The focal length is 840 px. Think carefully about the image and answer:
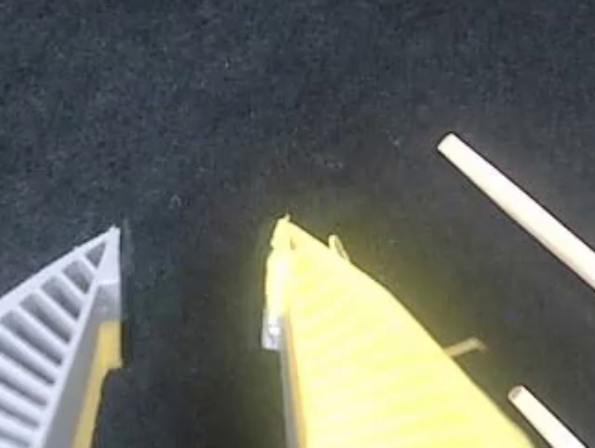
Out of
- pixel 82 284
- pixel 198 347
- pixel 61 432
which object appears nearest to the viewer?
pixel 61 432

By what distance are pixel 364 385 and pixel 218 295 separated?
67mm

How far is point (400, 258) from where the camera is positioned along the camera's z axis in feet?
0.57

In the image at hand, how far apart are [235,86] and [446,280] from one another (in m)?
0.06

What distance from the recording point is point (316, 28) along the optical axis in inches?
6.98

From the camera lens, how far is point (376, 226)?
17.5 cm

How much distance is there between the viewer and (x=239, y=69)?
17.2 cm

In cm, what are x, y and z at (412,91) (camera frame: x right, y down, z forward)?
(2.5, -2.8, 18.1)

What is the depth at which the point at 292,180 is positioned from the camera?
172mm

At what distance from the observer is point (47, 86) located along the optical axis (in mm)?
162

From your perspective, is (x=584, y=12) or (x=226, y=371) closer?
(x=226, y=371)

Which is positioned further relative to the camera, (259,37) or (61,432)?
(259,37)

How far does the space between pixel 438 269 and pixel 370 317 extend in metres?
0.07

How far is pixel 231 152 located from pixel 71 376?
7.5 centimetres

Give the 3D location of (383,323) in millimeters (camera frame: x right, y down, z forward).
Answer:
(11, 13, 113)

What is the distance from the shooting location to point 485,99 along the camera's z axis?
185 millimetres

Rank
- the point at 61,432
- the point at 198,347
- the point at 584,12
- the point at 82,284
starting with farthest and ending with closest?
1. the point at 584,12
2. the point at 198,347
3. the point at 82,284
4. the point at 61,432

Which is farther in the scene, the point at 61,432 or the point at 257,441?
the point at 257,441

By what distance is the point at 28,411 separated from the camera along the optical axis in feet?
0.31

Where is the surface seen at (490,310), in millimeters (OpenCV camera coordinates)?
(39, 17, 178)

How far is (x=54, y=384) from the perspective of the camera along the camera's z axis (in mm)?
101

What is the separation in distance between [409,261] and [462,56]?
47 millimetres

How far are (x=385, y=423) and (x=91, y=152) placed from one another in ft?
0.29
